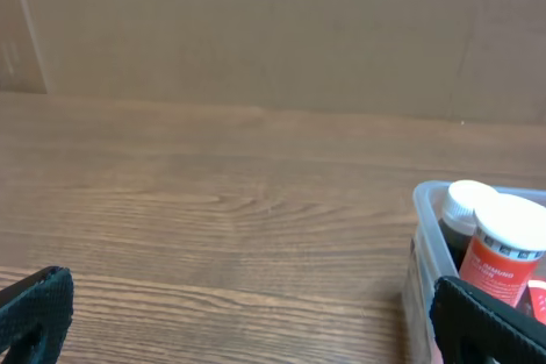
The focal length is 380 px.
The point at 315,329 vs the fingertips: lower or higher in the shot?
In the shot, the point at 315,329 appears lower than the fingertips.

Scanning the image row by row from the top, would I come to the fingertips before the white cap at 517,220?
No.

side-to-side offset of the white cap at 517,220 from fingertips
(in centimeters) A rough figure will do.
12 cm to the right, approximately.

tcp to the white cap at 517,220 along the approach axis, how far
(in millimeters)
Close to 65 mm.

